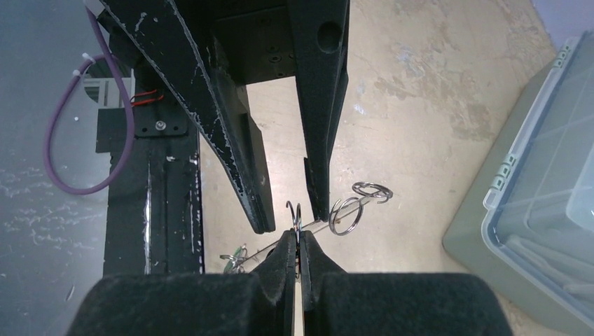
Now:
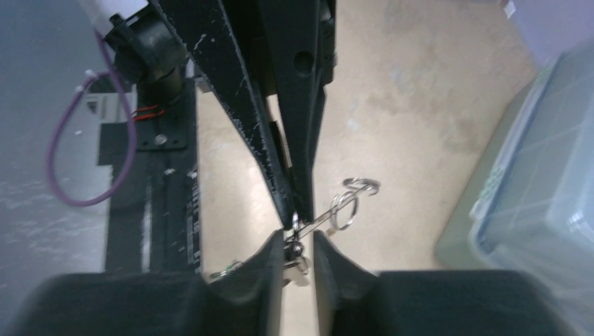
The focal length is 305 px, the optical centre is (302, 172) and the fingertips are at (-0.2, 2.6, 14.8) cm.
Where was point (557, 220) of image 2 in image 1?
[576, 213]
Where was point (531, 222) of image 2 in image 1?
[547, 214]
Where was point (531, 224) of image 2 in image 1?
[546, 216]
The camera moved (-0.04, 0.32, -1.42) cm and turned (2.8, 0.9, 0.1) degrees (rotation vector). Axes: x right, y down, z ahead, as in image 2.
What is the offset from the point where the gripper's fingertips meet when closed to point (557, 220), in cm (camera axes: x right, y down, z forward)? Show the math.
Same point in image 1: (576, 213)
Lens distortion: small, but there's too little parallax to triangulate reliably
Estimated depth ≈ 27.2 cm
Right of the camera ≈ 23.1 cm
Down from the camera ≈ 4.4 cm
From the fingertips = (right, down, depth) - fingertips = (23.1, 4.4, 27.2) - (-0.2, 2.6, 14.8) = (23.3, 1.8, 12.4) cm
If I closed now, would that point be between the fingertips? no
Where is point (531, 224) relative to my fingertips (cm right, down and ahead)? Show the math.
Same point in image 1: (546, 216)
Lens distortion: small
Without the rotation = (546, 216) rotated by (-2.8, -0.9, -0.1) degrees = (540, 230)
Shift in x = 540 - 531 = 9 px, too small to triangulate
Estimated depth ≈ 29.4 cm
Right of the camera ≈ 22.3 cm
Down from the camera ≈ 5.1 cm
From the fingertips = (right, down, depth) - fingertips = (22.3, 5.1, 29.4) - (-0.2, 2.6, 14.8) = (22.5, 2.5, 14.6) cm
If I closed now, would that point be between the fingertips? no
